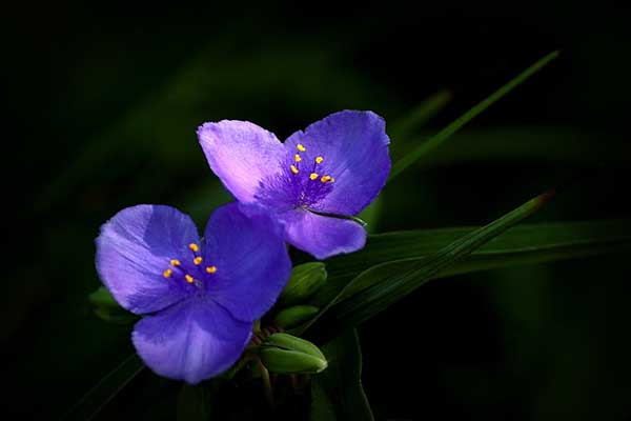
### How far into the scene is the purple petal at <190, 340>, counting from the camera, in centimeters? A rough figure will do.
Looks like 17 cm.

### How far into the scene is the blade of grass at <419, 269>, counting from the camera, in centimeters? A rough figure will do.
Looks like 17 cm.

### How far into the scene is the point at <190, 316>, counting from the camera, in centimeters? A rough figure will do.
Looks like 17 cm.

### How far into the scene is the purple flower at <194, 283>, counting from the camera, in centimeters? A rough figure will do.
Looks like 18 cm.

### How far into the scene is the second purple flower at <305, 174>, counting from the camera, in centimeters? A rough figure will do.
Looks like 19 cm.

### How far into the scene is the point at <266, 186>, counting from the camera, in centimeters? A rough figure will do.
Looks like 19 cm.

